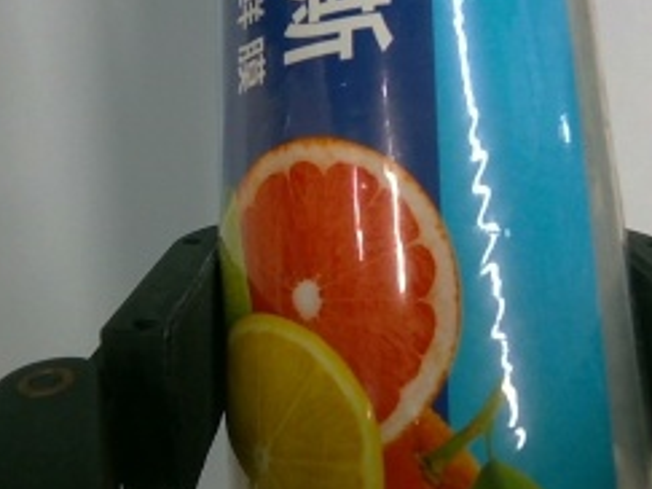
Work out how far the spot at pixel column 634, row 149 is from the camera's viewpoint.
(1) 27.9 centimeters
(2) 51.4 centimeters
1
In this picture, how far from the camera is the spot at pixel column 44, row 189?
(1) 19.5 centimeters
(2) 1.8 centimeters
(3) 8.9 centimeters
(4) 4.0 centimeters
1
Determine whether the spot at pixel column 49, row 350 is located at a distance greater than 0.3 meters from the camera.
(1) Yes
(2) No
2
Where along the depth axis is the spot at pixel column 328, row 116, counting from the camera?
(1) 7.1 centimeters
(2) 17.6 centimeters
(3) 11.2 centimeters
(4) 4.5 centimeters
1
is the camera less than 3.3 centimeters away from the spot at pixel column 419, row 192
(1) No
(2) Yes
1
